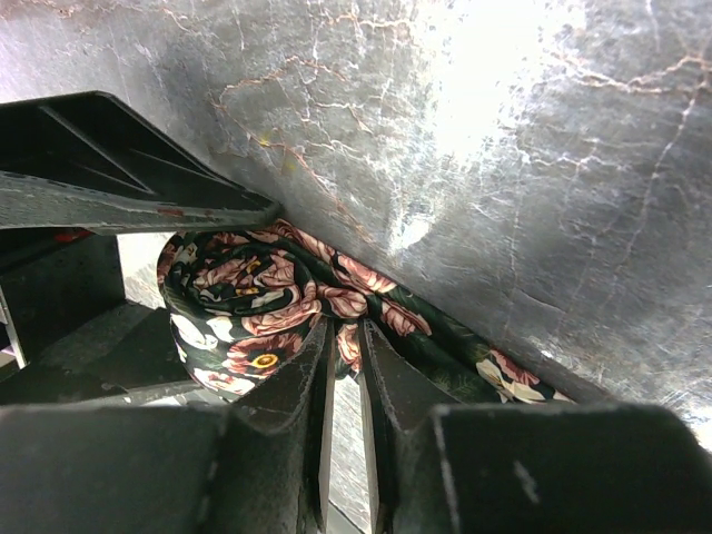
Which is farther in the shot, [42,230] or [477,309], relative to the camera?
[42,230]

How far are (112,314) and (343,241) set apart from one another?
12.4 centimetres

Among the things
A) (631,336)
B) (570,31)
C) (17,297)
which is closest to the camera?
(570,31)

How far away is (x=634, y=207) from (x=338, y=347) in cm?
10.2

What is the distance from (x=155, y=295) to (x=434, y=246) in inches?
10.08

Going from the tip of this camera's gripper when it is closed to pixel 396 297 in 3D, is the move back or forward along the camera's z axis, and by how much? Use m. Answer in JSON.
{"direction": "back", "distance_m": 0.018}

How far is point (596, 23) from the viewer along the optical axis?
6.8 cm

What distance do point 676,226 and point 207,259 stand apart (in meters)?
0.13

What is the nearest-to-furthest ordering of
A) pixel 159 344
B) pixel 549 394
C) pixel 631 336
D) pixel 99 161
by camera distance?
1. pixel 631 336
2. pixel 549 394
3. pixel 99 161
4. pixel 159 344

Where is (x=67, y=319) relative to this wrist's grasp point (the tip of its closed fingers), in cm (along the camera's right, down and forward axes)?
(-11.8, 0.1, 3.1)

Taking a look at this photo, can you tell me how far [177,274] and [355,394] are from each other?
94 mm

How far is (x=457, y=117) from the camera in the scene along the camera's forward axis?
92 millimetres

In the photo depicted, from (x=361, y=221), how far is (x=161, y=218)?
2.35 inches

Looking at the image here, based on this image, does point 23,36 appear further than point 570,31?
Yes

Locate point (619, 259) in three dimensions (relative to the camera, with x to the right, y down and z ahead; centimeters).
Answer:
(5.3, -0.2, 8.6)

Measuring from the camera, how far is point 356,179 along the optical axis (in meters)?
0.12

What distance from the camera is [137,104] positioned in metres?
0.18

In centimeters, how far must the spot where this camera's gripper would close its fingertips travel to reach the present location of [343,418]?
8.5

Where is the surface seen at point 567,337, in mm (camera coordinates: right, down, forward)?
(51, 17, 104)

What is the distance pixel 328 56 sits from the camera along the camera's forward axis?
105mm

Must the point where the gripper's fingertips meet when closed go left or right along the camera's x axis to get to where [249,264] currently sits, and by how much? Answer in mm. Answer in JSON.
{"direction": "left", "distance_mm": 32}

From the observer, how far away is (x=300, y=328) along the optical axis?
135 mm

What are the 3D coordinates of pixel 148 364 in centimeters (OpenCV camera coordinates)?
(-8.1, 3.8, 17.2)

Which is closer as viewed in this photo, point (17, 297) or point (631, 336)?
point (631, 336)

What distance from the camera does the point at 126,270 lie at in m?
0.33

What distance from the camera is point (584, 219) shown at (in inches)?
3.39

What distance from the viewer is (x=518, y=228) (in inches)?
3.80
